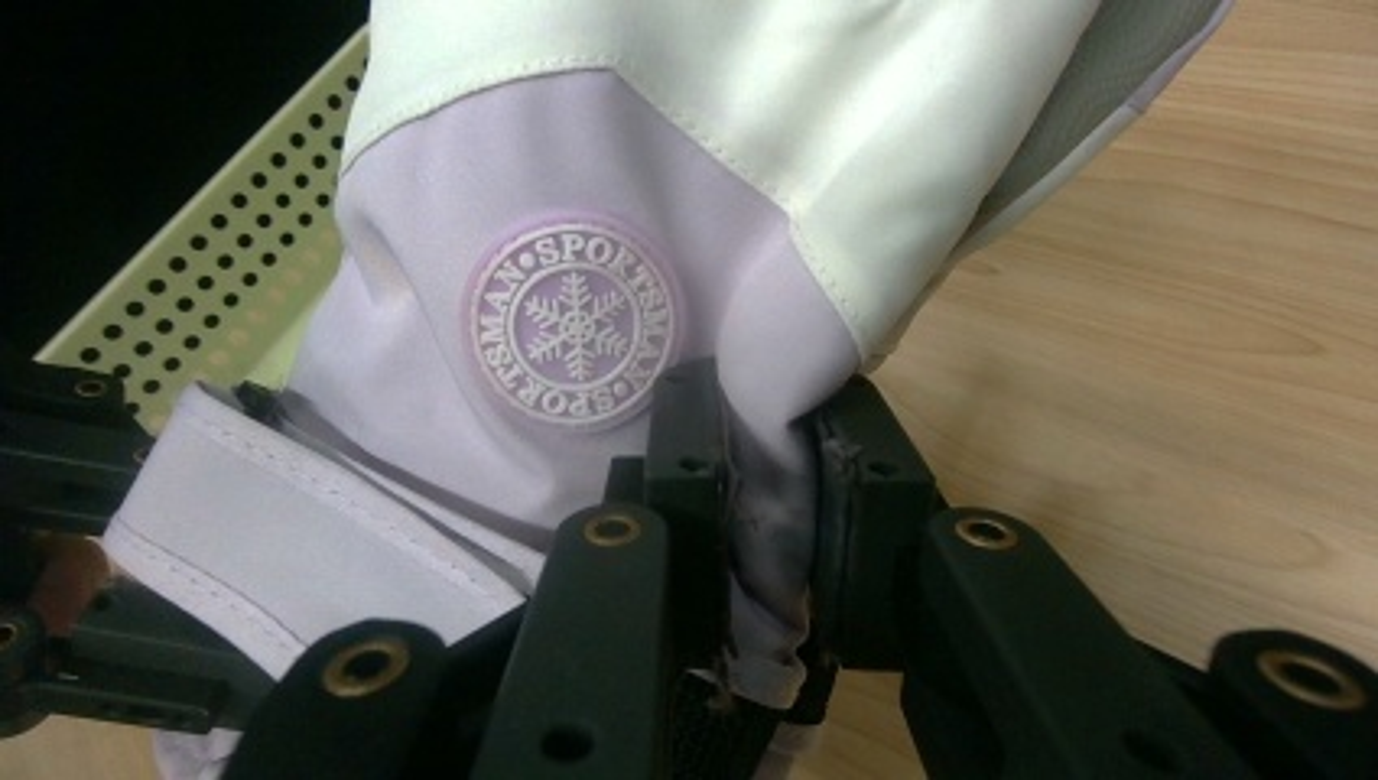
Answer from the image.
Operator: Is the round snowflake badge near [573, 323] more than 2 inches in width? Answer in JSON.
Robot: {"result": false}
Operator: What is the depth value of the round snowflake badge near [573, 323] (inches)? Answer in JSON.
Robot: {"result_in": 3.6}
